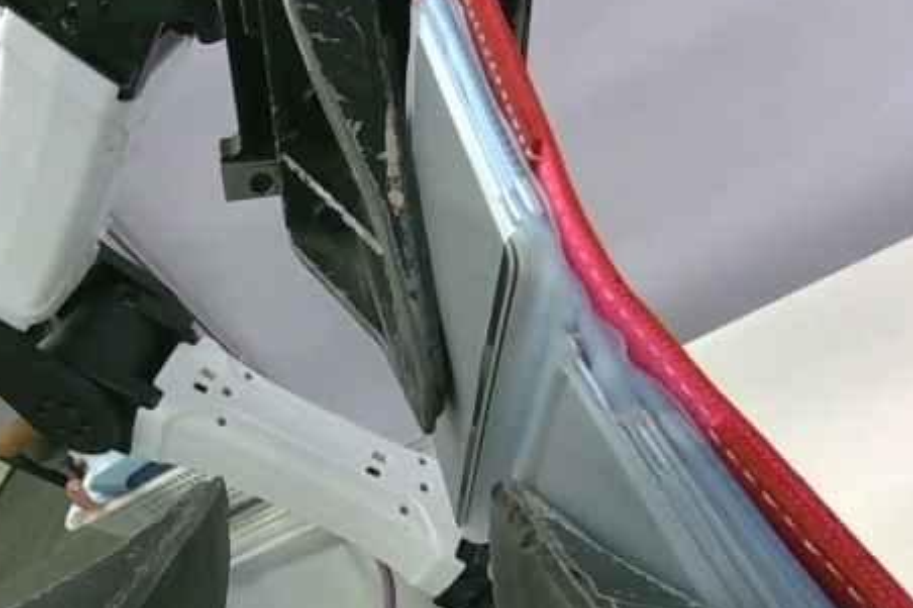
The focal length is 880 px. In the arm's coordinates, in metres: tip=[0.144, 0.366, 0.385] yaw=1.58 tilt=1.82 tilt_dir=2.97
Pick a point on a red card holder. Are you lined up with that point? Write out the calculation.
Red card holder: at (845, 566)
Where the gripper would land, going straight down: below the image
Gap right in the image ≈ 0.061 m
Gap up in the image ≈ -0.052 m, after correcting for the viewing angle (in raw pixels, the point is above the landing spot)
Image right, in the arm's axes = (cos(yaw), sin(yaw)) = (cos(1.58), sin(1.58)) = (-0.009, 1.000)
Image up, in the arm's axes = (-sin(yaw), cos(yaw)) = (-1.000, -0.009)
Move = gap right × image right + gap up × image up = 0.061 × (-0.009, 1.000) + (-0.052) × (-1.000, -0.009) = (0.051, 0.061) m
Target = tip + move = (0.144, 0.366) + (0.051, 0.061) = (0.195, 0.427) m
Length of the move = √(0.051² + 0.061²) = 0.080 m
Lined up (within 0.02 m)? 0.080 ≥ 0.02, so no
